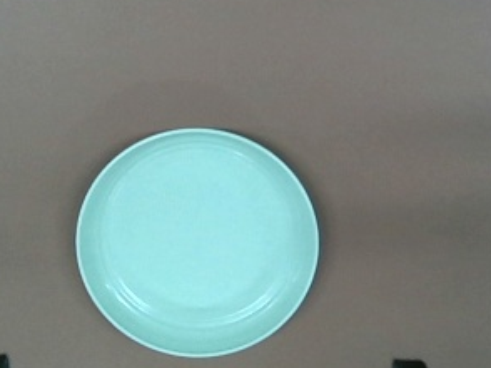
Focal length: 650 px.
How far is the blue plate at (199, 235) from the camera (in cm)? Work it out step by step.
Real size ≈ 19.7 cm
Opposite edges: (77, 243), (318, 243)
Size in pixels = 318 - 77 = 241 px
Depth = focal length * real size / size in pixels = 650 * 19.7 / 241 = 53.1 cm
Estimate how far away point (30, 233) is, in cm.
55.0
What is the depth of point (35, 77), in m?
0.523
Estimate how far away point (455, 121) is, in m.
0.537
